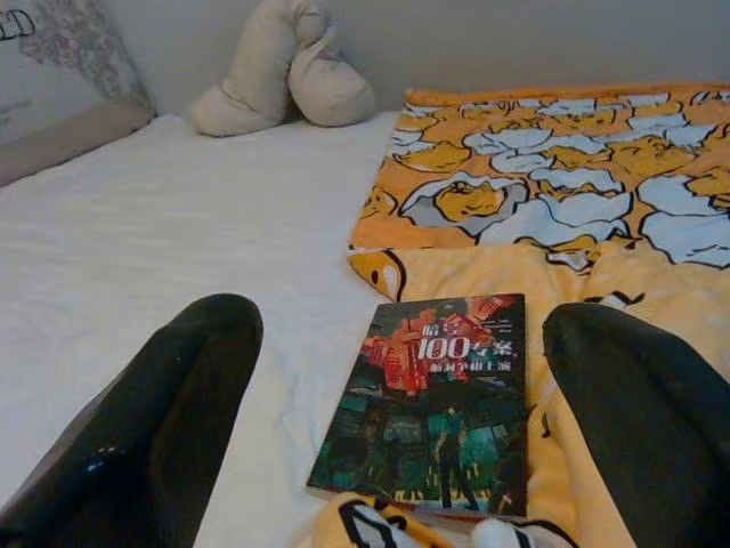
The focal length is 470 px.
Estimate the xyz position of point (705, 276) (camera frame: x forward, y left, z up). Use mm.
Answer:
(453, -331, -1)

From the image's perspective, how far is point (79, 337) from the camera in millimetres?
493

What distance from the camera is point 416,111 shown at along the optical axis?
43.95 inches

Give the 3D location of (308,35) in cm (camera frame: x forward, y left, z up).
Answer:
(107.6, 13.8, 55.7)

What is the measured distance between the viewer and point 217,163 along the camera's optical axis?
95.0cm

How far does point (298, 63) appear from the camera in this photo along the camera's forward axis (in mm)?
1097

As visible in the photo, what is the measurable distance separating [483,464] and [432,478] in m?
0.03

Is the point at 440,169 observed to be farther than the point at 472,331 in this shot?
Yes

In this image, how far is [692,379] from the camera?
6.6 cm

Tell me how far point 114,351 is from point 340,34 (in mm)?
1015

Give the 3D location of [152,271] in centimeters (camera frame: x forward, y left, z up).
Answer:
(60.1, 28.0, 0.6)

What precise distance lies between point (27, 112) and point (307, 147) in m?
0.62

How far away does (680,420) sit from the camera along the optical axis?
0.208 feet

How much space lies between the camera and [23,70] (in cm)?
102.2

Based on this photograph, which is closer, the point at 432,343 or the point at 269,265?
the point at 432,343

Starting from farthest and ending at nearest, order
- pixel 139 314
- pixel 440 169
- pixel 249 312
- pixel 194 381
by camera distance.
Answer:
pixel 440 169 > pixel 139 314 > pixel 249 312 > pixel 194 381

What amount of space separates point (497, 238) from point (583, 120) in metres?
0.55

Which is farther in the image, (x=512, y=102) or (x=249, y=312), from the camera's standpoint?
(x=512, y=102)

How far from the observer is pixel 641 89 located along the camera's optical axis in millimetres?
1080

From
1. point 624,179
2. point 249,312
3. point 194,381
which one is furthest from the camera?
point 624,179

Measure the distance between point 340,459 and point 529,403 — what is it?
136 millimetres

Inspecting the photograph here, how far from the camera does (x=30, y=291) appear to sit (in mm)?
580
